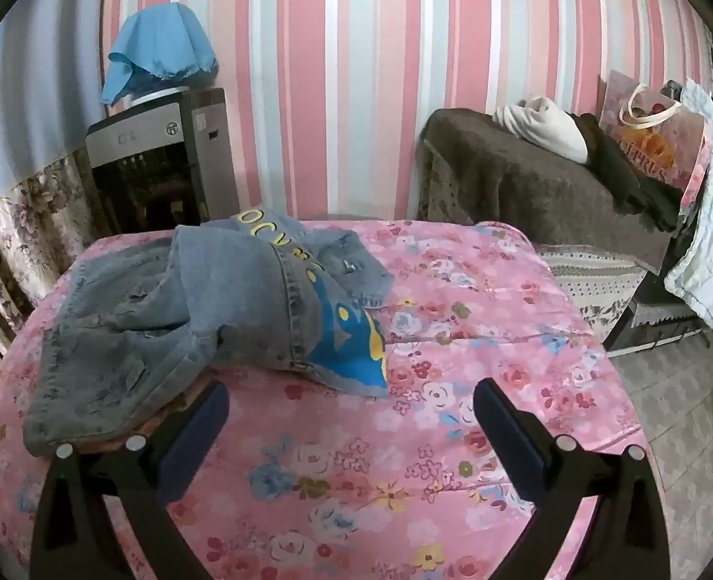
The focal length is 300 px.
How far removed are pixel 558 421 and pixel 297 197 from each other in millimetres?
991

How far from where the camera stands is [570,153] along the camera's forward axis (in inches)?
22.09

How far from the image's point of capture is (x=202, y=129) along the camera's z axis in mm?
626

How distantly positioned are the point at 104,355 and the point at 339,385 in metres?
0.306

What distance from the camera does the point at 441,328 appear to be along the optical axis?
336 mm

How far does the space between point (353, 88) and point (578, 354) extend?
2.918ft

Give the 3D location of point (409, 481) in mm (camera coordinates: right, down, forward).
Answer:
(44, 156, 203)

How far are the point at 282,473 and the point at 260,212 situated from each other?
1.363 feet

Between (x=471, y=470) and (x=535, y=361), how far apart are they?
0.513 feet

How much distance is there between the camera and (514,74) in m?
0.691

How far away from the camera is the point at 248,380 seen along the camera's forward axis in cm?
28.1

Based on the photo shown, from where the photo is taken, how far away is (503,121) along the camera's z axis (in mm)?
635

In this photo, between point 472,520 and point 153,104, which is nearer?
point 472,520

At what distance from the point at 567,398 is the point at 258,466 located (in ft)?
1.048

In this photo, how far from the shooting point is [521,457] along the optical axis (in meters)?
0.065

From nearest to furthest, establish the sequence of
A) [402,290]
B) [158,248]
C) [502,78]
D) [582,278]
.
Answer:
[402,290], [158,248], [582,278], [502,78]

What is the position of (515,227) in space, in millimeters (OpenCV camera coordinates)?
(331, -130, 546)

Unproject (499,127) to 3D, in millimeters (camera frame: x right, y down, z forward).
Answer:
(394, -446, 659)

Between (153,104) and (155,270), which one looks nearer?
(155,270)

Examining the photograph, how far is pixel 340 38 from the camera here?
2.129 ft

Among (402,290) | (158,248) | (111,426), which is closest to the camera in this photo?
(111,426)

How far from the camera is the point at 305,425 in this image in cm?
24.5
